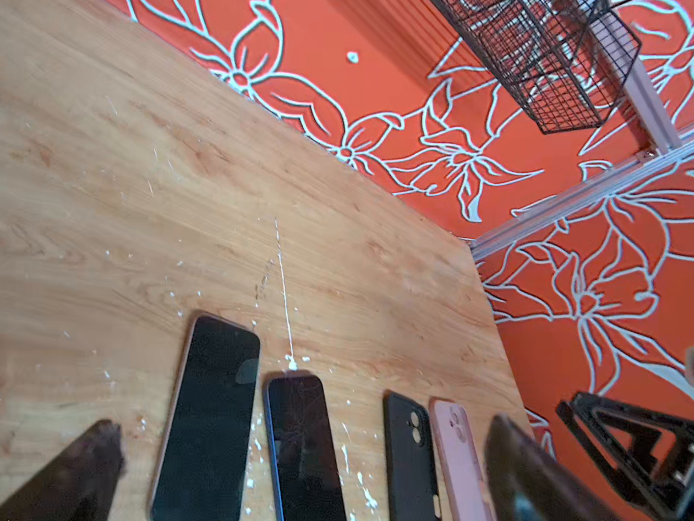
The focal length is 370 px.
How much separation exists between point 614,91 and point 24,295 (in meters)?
0.824

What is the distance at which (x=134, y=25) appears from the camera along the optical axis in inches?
16.54

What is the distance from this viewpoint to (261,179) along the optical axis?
1.570 feet

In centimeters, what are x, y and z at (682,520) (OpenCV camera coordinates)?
(22.6, 16.5, 30.6)

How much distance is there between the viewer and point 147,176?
35.0 cm

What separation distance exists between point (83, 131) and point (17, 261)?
0.458ft

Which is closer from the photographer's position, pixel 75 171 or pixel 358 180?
pixel 75 171

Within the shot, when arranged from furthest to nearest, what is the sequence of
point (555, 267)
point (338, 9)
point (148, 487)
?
1. point (555, 267)
2. point (338, 9)
3. point (148, 487)

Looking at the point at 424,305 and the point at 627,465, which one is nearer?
the point at 627,465

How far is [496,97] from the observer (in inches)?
25.23

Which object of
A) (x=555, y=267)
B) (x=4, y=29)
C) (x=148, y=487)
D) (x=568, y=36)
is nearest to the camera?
(x=148, y=487)

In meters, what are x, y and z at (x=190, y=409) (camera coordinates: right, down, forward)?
(-0.127, 0.110, 0.292)

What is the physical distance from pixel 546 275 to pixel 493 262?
12.0 centimetres

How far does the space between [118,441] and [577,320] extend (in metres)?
0.879

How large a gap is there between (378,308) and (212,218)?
271 mm

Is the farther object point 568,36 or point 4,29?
point 568,36

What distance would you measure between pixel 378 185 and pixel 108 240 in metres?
0.560

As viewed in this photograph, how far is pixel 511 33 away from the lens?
0.537 metres

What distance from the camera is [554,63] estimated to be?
0.585 m

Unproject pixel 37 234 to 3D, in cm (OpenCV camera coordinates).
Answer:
(-24.0, -1.8, 25.5)

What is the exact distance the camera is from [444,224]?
0.911m

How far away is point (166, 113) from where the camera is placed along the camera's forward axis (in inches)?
15.83

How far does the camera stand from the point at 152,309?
304 mm
